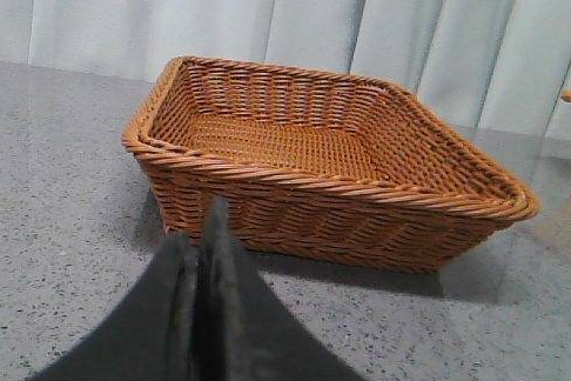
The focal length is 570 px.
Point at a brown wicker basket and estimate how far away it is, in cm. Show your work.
Location: (334, 188)
Edges: (122, 136), (536, 196)
Size in the image = √((536 - 122)² + (196 - 136)²) = 418 px
True size ≈ 23.9 cm
Depth = focal length · true size / size in the image = 570 · 23.9 / 418 = 32.6 cm
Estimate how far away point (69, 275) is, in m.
0.309
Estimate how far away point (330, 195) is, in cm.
31.0
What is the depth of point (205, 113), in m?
0.617
